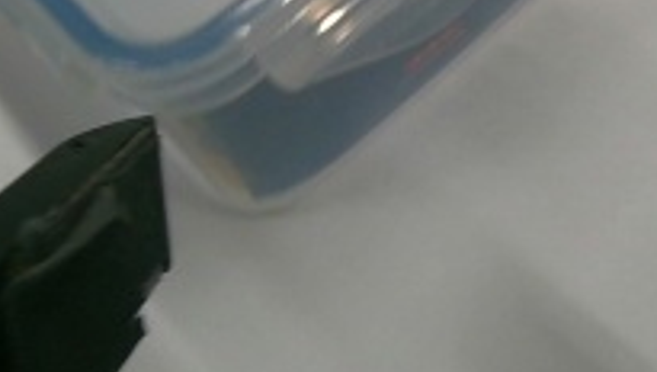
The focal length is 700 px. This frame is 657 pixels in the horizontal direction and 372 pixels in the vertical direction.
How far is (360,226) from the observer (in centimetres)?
17.1

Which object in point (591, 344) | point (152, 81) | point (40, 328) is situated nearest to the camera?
point (40, 328)

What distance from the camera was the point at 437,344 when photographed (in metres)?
0.16

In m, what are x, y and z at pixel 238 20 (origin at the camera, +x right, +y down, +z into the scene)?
(-0.015, -0.028, 0.117)

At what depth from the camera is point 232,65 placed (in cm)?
11.9

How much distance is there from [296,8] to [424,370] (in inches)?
3.26

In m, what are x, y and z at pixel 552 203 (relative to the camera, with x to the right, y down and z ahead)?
(0.054, 0.004, 0.163)

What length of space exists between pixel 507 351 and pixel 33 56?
16.1 cm

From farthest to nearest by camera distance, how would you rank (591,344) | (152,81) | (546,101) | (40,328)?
(546,101)
(591,344)
(152,81)
(40,328)

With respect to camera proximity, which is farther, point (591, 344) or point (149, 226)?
point (591, 344)

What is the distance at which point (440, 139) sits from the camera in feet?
0.58

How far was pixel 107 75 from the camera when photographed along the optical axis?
120mm

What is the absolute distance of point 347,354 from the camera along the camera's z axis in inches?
6.28

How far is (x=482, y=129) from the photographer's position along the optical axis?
175 millimetres

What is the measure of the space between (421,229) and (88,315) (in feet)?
0.34

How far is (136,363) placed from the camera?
6.67 inches

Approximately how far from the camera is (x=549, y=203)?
16.3 centimetres

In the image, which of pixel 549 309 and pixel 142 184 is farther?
pixel 549 309

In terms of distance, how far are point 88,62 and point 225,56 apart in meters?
0.02

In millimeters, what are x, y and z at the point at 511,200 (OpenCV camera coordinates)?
(44, 3, 165)

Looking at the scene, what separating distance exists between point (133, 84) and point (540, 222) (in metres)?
0.10

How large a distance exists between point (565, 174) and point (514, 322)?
0.04 metres

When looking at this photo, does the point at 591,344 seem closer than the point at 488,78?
Yes
